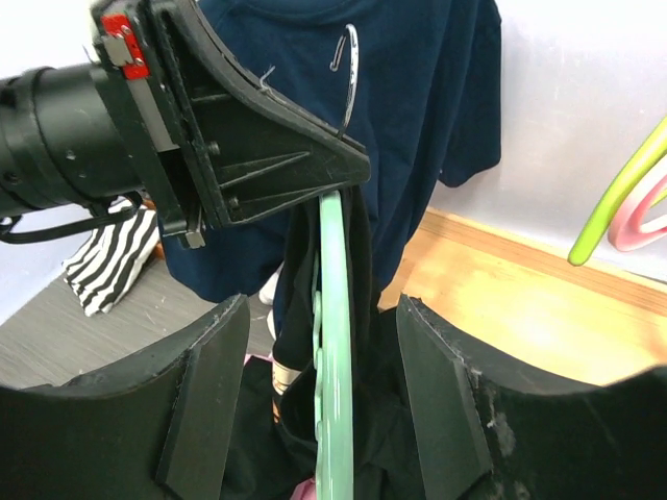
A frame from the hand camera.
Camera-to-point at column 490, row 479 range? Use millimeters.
70 millimetres
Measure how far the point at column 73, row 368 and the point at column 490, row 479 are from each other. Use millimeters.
738 millimetres
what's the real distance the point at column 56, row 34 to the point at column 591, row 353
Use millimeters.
1011 millimetres
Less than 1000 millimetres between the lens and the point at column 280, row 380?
Yes
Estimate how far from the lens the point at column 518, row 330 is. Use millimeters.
603 millimetres
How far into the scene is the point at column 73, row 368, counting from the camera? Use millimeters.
648 millimetres
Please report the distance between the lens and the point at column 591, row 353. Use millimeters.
567 millimetres
